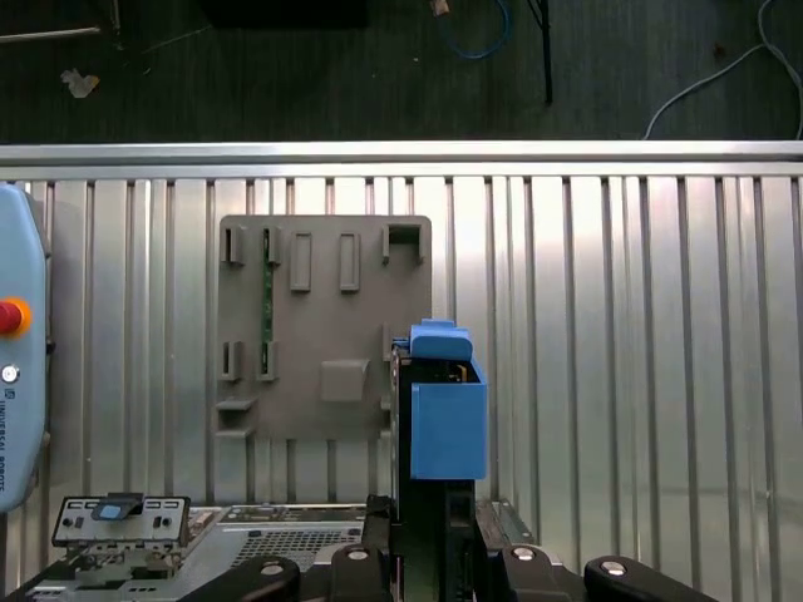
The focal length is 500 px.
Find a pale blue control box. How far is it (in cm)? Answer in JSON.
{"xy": [23, 351], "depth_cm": 43.5}
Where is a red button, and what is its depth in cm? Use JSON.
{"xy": [9, 312], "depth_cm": 42.2}
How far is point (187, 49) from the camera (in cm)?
131.0
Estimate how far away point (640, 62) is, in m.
1.353
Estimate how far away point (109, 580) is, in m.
0.331
